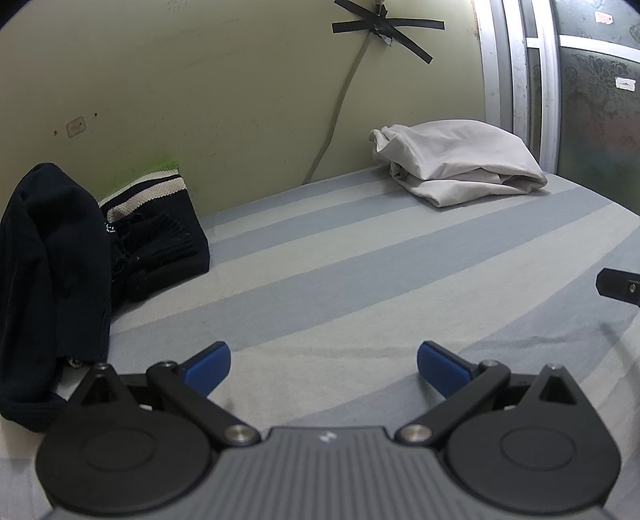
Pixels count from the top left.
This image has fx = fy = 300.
Input: So how far away from us is point [273, 245] in this picture?
Output: 343 millimeters
Input: If I drew a straight line from point [343, 74] to point [531, 160], how long would it be?
Output: 343 millimeters
Input: Let me know the depth of point [343, 74].
Output: 442 millimeters
Input: If I'm looking through this camera, how far away is point [531, 160]?
Output: 347 millimeters
Input: So is point [308, 470] further from the camera than 120 millimeters, would you say? True or false?
Output: false
